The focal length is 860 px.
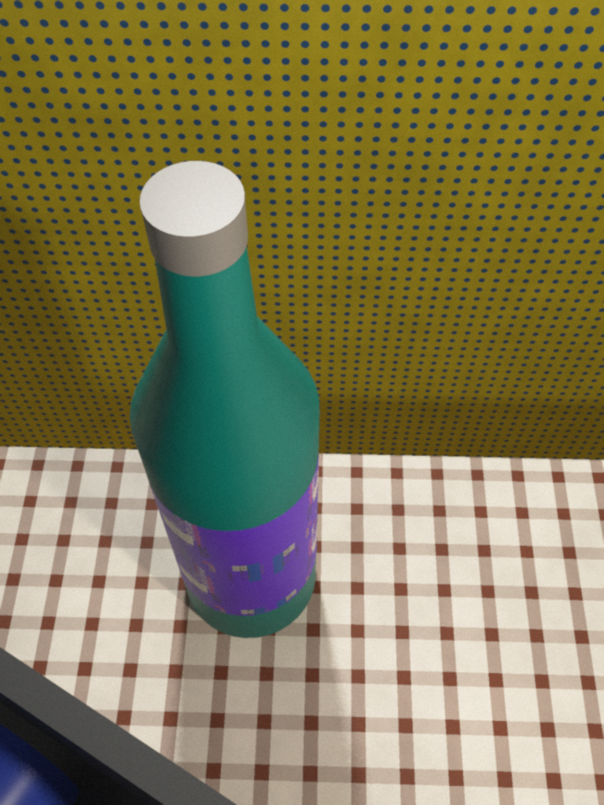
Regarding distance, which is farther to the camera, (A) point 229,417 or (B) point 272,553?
(B) point 272,553

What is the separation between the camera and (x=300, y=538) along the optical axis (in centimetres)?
39.7

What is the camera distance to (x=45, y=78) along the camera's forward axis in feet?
2.134

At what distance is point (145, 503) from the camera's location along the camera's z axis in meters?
0.526

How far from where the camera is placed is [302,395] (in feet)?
1.077

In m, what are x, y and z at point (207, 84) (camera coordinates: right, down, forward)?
(-0.072, -0.242, 0.651)

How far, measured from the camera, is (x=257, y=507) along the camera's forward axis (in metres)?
0.340

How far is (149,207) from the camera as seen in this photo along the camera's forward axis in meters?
0.244

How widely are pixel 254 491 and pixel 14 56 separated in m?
0.466

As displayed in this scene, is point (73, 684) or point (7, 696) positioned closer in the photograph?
point (7, 696)

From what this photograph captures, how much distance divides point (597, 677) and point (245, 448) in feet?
0.900

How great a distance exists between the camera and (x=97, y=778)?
0.440 meters

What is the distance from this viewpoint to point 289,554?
1.312 ft

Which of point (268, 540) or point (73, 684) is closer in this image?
point (268, 540)

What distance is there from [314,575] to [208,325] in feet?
0.794

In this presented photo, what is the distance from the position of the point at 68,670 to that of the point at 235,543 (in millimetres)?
171

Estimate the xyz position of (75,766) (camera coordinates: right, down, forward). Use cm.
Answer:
(-11.7, 18.9, 44.3)
